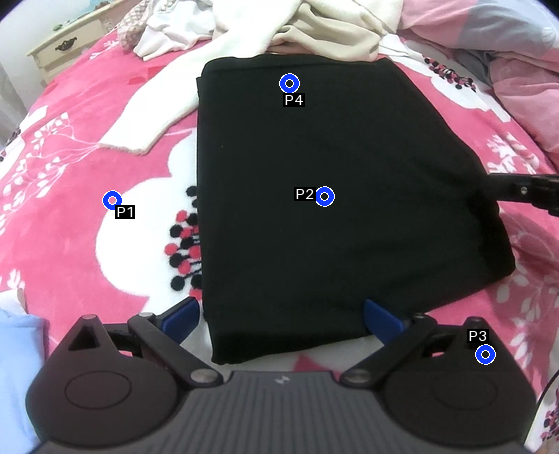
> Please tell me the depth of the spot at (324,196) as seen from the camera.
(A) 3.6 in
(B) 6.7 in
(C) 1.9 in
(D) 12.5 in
B
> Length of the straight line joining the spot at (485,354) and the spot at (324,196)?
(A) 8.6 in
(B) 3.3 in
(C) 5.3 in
C
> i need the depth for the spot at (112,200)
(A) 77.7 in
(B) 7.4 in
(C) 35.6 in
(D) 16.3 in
B
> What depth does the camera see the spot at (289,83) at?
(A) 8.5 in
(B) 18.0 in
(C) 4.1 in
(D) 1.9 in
A
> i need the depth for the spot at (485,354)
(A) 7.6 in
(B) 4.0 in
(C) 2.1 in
C
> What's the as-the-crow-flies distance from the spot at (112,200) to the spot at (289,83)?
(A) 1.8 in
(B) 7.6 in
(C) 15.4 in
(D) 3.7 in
B
